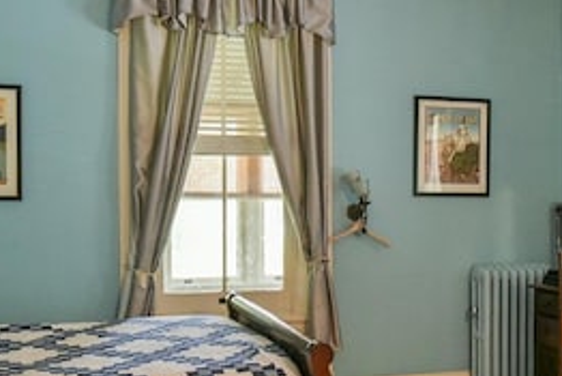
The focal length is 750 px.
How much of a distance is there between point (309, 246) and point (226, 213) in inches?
19.4

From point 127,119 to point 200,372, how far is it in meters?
1.89

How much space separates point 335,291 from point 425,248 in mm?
624

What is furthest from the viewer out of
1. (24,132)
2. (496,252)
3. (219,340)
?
(496,252)

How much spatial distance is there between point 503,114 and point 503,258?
2.90ft

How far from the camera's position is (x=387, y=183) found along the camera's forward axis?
4325 millimetres

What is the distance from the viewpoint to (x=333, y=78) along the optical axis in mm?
4239

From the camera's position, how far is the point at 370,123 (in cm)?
430

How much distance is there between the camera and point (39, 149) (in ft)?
12.6

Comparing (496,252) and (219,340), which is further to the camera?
(496,252)

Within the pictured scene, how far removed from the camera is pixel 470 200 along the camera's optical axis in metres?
4.48

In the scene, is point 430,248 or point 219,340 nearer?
point 219,340

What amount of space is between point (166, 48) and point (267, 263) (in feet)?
4.21

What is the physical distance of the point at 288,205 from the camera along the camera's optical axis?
13.4ft

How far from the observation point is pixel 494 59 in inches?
178

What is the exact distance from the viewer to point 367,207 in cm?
427

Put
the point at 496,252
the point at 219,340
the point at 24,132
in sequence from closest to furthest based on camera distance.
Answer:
the point at 219,340, the point at 24,132, the point at 496,252

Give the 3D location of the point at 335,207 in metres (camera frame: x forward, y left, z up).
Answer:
(4.24, -0.32, -0.11)

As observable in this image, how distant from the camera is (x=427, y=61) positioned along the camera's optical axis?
14.5 ft

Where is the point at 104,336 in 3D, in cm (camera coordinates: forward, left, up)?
(301, 71, -60)

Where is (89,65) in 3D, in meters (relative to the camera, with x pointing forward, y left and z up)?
(3.92, 0.99, 0.63)

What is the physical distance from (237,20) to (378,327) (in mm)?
1905
